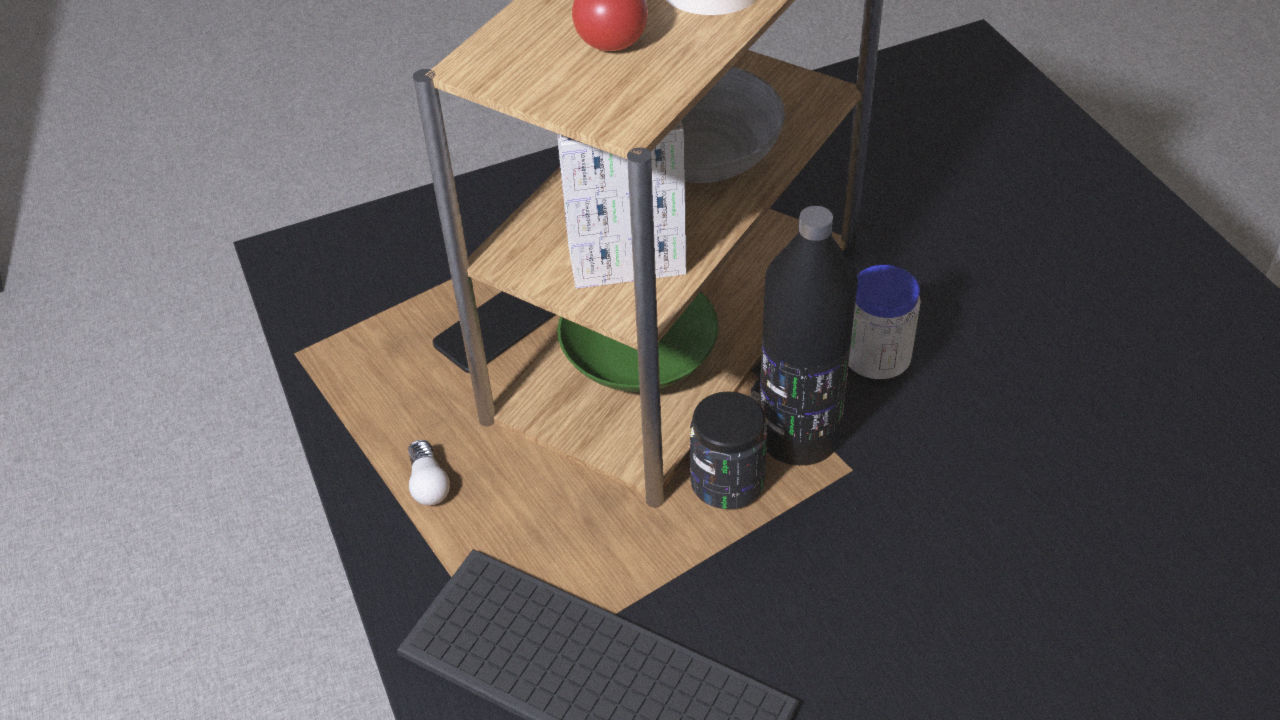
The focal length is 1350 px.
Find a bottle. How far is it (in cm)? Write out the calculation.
Pixel: (807, 342)
Endpoints: (763, 332), (850, 338)
Apparent size = sqrt((850 - 763)^2 + (338 - 332)^2) = 87 px
Real size ≈ 8.4 cm
Distance from the camera = focal length * real size / apparent size = 1350 * 8.4 / 87 = 130.3 cm
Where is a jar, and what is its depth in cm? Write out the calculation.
Pixel: (884, 322)
Endpoints: (879, 378), (891, 266)
Apparent size = sqrt((891 - 879)^2 + (378 - 266)^2) = 113 px
Real size ≈ 12.5 cm
Distance from the camera = focal length * real size / apparent size = 1350 * 12.5 / 113 = 149.3 cm
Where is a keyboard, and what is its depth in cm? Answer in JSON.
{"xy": [571, 656], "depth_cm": 126.9}
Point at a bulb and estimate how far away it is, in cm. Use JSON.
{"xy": [426, 475], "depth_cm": 139.0}
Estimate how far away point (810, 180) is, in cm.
174.6
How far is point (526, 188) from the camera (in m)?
1.755
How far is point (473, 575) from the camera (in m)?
1.334
